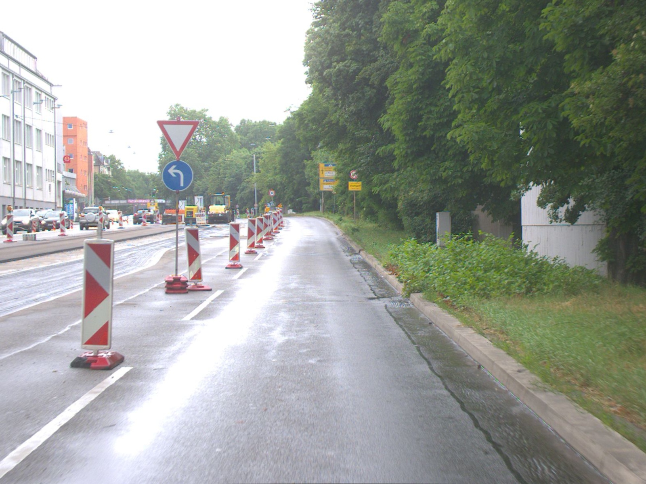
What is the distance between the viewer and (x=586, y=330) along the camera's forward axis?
14158 mm

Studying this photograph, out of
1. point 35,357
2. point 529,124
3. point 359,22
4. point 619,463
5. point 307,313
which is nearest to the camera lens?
point 619,463

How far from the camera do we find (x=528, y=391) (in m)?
11.4

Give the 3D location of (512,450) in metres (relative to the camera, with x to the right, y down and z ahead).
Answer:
(1.22, 1.34, 8.90)

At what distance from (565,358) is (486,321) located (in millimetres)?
4629

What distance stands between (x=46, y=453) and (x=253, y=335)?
8451 mm

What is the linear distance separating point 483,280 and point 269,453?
1260 centimetres

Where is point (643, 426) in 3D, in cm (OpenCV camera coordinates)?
(214, 122, 923)

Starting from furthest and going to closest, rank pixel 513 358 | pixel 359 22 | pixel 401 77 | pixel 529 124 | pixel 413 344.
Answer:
pixel 359 22 > pixel 401 77 > pixel 529 124 > pixel 413 344 > pixel 513 358

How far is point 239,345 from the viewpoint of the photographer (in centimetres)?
1553

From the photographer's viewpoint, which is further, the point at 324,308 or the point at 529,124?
the point at 529,124

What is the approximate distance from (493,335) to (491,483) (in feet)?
26.3

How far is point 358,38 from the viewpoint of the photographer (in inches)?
2016

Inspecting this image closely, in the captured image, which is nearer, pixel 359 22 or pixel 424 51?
pixel 424 51

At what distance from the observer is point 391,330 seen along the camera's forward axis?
59.0 feet

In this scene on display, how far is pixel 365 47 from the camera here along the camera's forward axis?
50.2m

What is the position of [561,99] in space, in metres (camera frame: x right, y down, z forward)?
(4.13, -2.45, 23.96)

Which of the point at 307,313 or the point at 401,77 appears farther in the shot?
the point at 401,77

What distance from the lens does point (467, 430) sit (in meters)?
9.86

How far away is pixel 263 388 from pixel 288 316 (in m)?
7.95

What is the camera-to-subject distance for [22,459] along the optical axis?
857 cm

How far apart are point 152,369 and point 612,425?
220 inches

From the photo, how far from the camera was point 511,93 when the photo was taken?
26405mm
